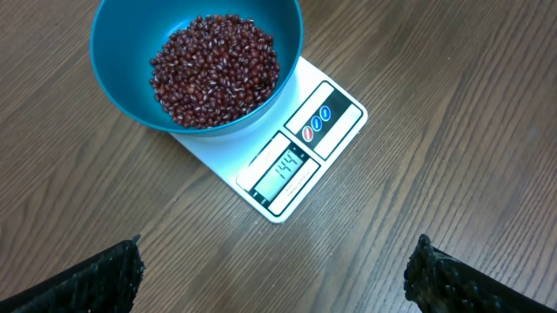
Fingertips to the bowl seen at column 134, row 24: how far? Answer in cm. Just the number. 25.8
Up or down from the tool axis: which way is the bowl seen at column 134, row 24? up
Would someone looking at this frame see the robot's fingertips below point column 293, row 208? yes
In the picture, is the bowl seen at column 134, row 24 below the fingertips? no
